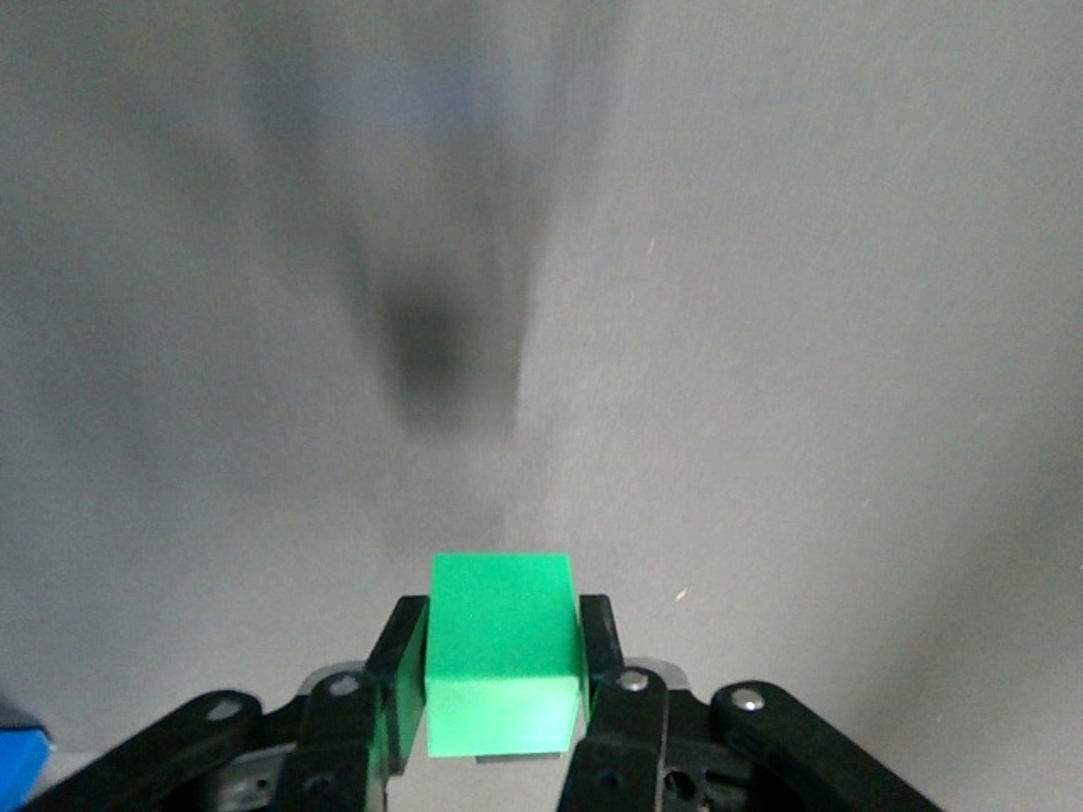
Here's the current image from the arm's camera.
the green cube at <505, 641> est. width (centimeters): 3
